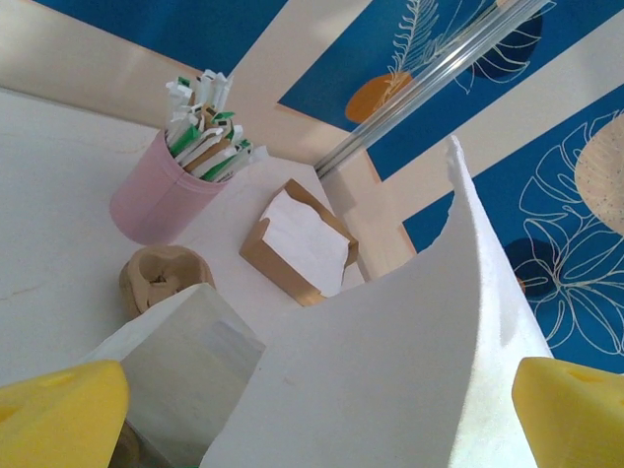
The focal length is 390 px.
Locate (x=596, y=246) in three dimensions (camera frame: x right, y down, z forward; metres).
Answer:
(0.485, 0.022, 0.652)

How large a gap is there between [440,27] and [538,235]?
17.06 inches

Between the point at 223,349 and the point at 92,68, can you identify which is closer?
the point at 223,349

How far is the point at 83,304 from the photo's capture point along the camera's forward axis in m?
0.442

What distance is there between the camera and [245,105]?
28.66 inches

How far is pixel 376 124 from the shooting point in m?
0.915

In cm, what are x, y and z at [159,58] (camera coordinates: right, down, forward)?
(-22.8, -26.1, 57.3)

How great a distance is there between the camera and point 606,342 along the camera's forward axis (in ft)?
2.090

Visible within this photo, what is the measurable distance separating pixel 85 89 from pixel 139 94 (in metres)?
0.076

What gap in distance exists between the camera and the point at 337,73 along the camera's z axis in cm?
73.9

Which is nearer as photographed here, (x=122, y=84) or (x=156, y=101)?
(x=122, y=84)

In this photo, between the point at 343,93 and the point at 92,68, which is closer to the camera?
the point at 92,68

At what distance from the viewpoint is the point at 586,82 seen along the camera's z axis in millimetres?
671

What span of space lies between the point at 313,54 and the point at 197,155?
1.201 feet

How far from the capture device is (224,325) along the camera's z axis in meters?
0.254

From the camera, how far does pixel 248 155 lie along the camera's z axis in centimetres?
42.4

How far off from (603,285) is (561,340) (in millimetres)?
118
